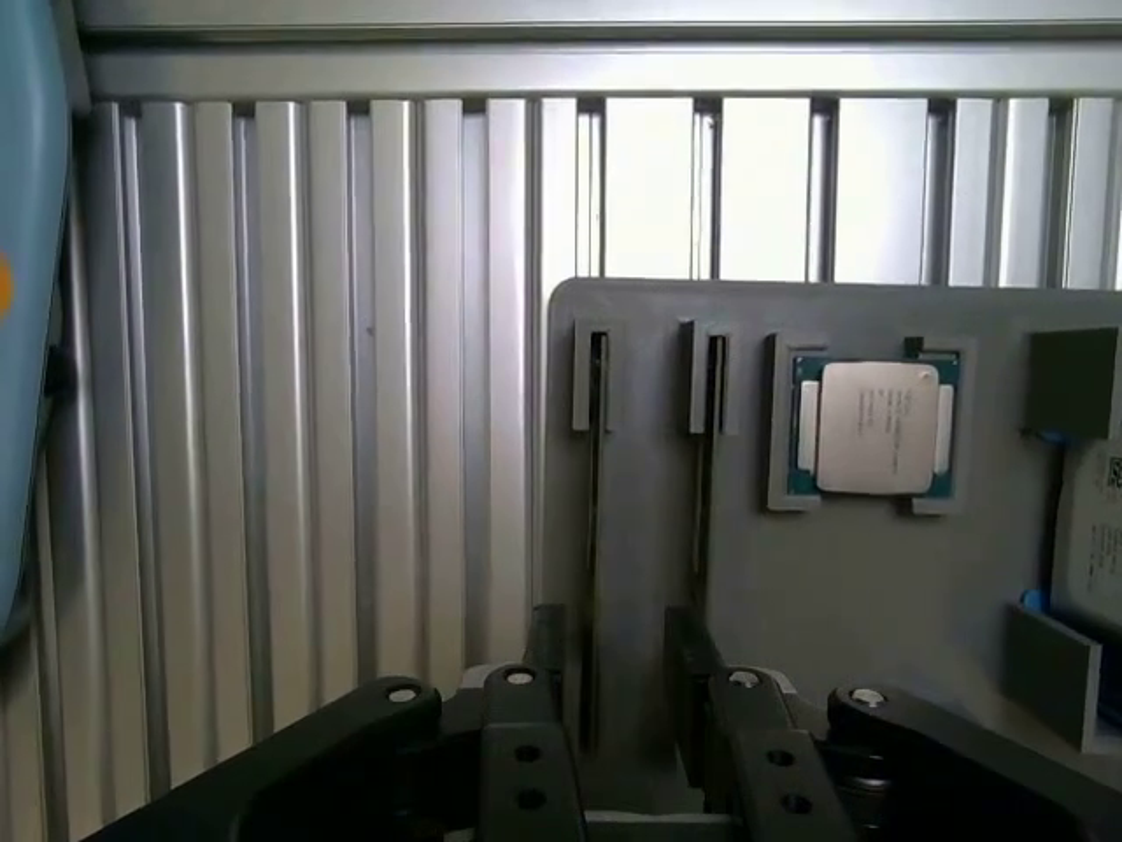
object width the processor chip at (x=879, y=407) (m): 0.038
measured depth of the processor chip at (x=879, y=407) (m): 0.219
